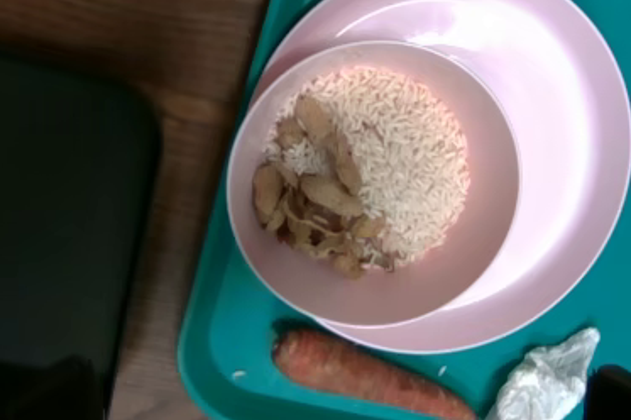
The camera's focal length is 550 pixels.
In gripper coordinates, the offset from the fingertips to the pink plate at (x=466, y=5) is 56 mm to the right, 38 mm up and 192 mm forward.
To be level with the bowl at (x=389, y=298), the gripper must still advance 132 mm.
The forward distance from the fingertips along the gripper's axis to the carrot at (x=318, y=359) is 131 mm.
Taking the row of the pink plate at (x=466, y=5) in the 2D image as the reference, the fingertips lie below it.
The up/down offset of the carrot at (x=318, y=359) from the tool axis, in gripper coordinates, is 117 mm down.
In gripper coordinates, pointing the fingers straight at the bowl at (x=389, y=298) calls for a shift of 21 mm to the right and 81 mm down.
